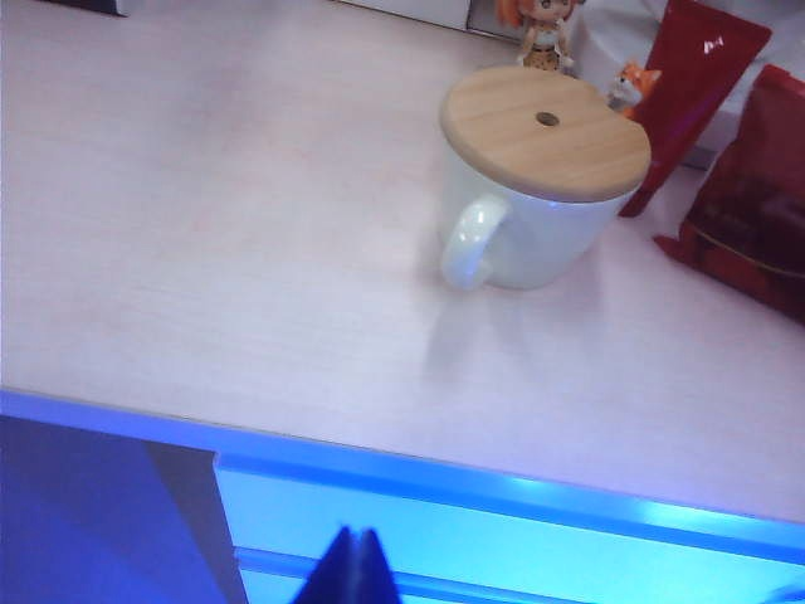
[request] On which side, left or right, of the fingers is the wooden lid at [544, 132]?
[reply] right
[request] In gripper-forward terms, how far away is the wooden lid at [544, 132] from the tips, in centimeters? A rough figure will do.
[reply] 21
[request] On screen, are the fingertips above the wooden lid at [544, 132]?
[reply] no
